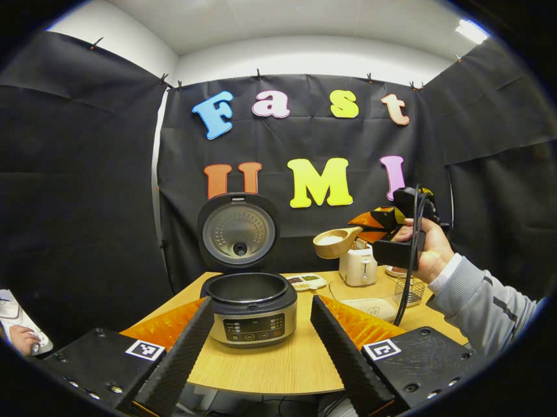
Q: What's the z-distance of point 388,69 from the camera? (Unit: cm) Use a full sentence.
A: Along the camera's viewing axis, point 388,69 is 105.0 cm out.
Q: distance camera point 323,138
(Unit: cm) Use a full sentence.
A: Judging by eye, point 323,138 is 104.3 cm from the camera.
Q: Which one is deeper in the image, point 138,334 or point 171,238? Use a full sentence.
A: Of point 171,238 and point 138,334, the camera is farther from point 171,238.
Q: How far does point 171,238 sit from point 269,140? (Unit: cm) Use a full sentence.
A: From point 269,140 to point 171,238 it is 79.6 cm.
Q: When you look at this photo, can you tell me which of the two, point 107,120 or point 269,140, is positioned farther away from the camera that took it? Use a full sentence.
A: Out of point 107,120 and point 269,140, the one further from the camera is point 269,140.
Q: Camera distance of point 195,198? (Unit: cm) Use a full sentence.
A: Point 195,198 lies at roughly 101.5 cm from the camera.
